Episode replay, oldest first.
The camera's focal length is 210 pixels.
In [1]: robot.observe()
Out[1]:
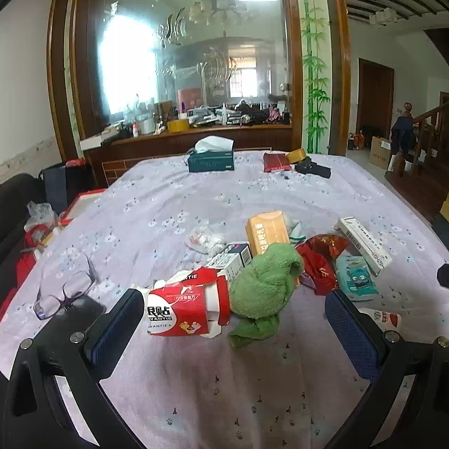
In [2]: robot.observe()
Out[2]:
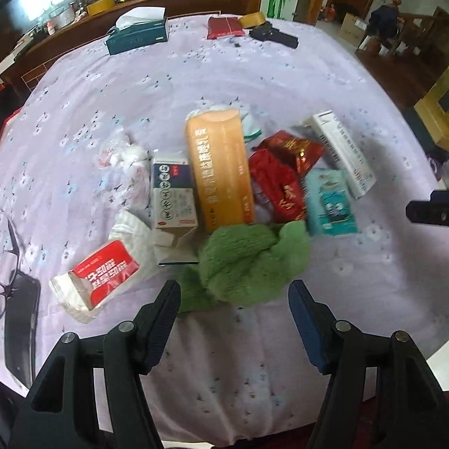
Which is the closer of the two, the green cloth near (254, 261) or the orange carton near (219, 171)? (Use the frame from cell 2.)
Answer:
green cloth
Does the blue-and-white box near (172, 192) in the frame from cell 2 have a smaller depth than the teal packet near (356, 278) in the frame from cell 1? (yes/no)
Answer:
Yes.
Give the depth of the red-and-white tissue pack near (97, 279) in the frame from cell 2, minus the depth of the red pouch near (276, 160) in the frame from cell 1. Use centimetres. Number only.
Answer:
-51.5
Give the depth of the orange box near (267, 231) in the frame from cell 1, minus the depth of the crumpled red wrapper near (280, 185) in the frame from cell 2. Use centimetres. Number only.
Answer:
8.4
